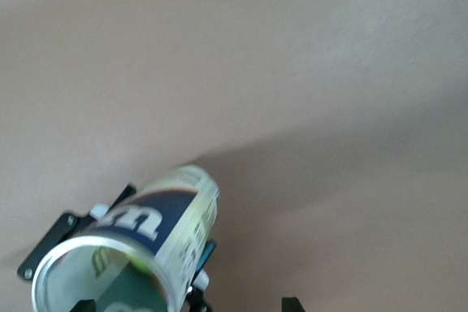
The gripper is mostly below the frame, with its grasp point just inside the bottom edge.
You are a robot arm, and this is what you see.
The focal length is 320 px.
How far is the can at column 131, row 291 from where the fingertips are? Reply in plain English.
Distance from the fingertips to the can at column 131, row 291: 3.8 centimetres.
